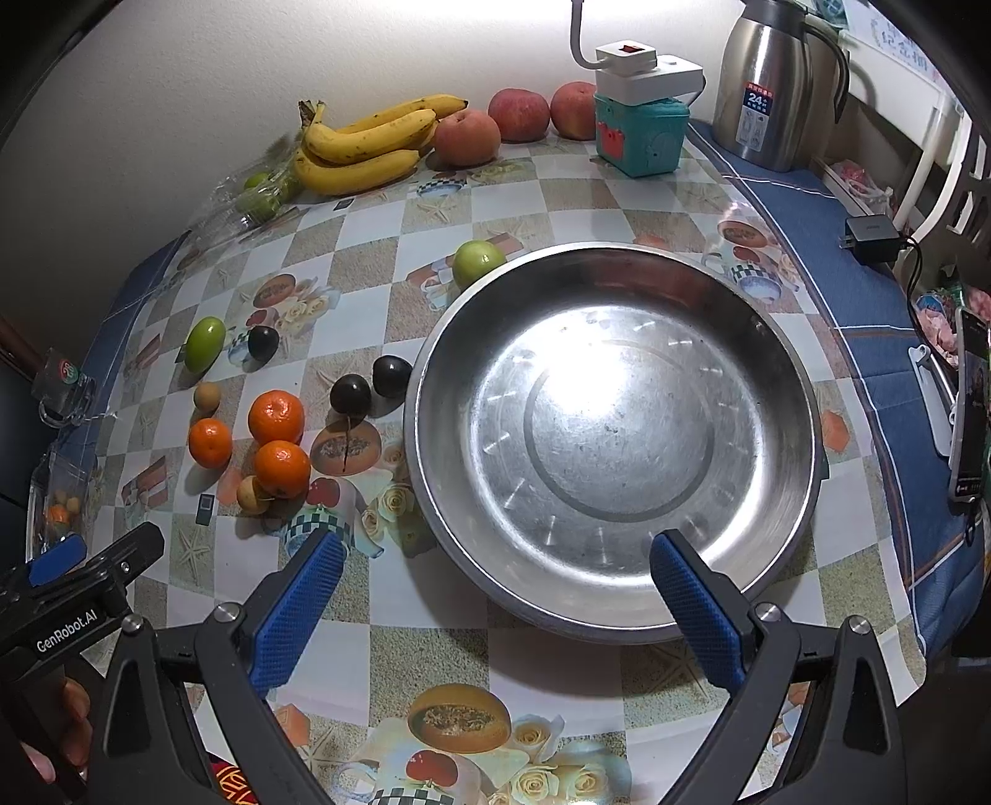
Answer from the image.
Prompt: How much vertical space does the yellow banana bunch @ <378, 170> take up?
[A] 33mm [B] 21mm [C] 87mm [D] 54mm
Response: D

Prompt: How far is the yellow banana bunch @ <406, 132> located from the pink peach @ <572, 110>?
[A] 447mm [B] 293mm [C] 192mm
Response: C

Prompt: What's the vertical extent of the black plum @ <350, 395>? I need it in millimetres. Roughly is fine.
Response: 17mm

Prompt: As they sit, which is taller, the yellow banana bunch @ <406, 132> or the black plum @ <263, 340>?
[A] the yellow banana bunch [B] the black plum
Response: A

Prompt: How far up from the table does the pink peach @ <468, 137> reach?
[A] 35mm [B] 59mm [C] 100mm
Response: B

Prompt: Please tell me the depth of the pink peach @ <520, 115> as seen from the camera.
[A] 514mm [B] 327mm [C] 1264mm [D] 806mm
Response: B

